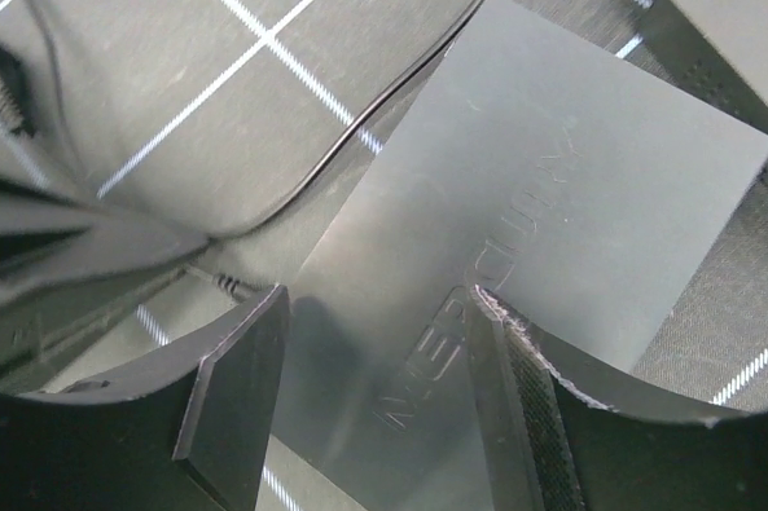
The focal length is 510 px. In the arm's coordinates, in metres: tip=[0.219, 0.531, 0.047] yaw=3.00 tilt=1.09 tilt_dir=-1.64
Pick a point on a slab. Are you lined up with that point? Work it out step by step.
Slab: pixel (538, 180)
Where the gripper would land, going straight down: (377, 305)
Offset right in the picture ≈ 0.048 m
Offset up in the picture ≈ 0.036 m
Picture right, in the arm's axes = (cos(yaw), sin(yaw)) = (cos(3.00), sin(3.00)) = (-0.990, 0.141)
Picture up, in the arm's axes = (-sin(yaw), cos(yaw)) = (-0.141, -0.990)
Move = offset right × picture right + offset up × picture up = 0.048 × (-0.990, 0.141) + 0.036 × (-0.141, -0.990) = (-0.053, -0.029) m
Target = tip + move = (0.219, 0.531) + (-0.053, -0.029) = (0.166, 0.502) m
Length of the move = √((-0.053)² + (-0.029)²) = 0.060 m
Lined up (within 0.02 m)? 0.060 ≥ 0.02, so no
